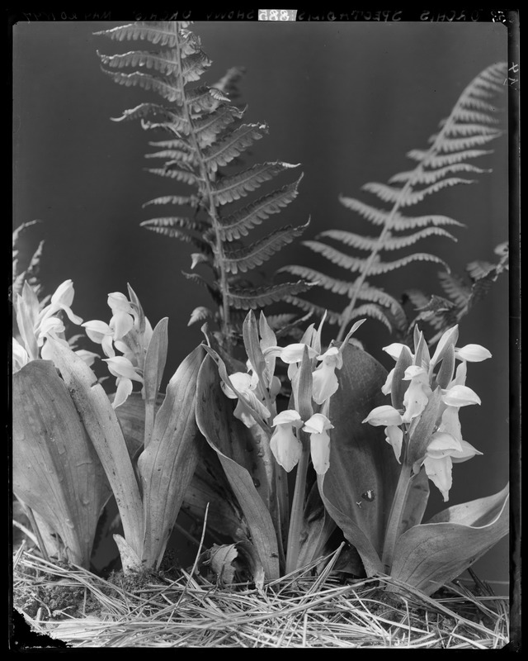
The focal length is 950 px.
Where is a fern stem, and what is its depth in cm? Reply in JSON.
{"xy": [209, 210], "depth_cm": 53.3}
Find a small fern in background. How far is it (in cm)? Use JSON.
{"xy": [205, 168], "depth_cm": 53.0}
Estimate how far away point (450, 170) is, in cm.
53.1
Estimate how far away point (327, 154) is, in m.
0.530
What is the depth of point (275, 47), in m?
0.526
